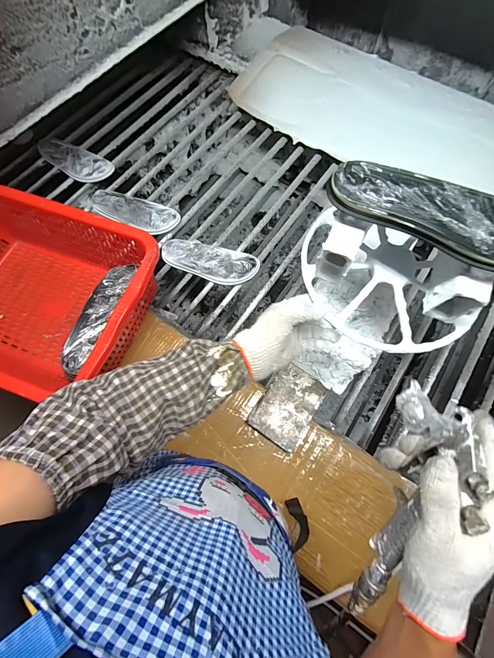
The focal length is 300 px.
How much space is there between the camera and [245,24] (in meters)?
1.107

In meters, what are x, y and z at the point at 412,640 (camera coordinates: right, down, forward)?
(0.144, 0.270, 0.256)

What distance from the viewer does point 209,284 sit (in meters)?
0.794

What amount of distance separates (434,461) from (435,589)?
97 millimetres

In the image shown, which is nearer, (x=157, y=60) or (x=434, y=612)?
(x=434, y=612)

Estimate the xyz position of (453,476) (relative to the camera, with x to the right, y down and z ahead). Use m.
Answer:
(0.166, 0.119, 0.238)

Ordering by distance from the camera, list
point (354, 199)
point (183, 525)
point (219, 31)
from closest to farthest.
point (183, 525)
point (354, 199)
point (219, 31)

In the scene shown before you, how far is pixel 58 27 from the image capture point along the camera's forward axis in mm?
686

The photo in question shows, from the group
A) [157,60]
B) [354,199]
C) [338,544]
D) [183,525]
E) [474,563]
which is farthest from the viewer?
[157,60]

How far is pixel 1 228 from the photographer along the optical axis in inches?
29.72

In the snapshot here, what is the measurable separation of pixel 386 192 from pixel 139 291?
431 mm

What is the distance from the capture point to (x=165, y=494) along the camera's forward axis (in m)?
0.334

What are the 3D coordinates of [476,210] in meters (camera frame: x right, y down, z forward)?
(0.279, -0.144, 0.361)

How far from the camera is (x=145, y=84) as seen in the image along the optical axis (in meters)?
1.135

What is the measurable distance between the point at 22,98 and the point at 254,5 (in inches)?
37.07

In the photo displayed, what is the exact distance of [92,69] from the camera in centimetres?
78.6

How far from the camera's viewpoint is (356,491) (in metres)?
0.592

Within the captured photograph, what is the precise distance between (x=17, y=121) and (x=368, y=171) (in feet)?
2.793

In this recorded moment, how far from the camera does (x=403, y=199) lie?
0.363 m

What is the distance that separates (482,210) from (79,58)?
978 mm

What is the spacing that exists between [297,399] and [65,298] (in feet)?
1.989

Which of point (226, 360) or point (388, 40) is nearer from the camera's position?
point (226, 360)

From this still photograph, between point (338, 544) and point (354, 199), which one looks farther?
point (338, 544)
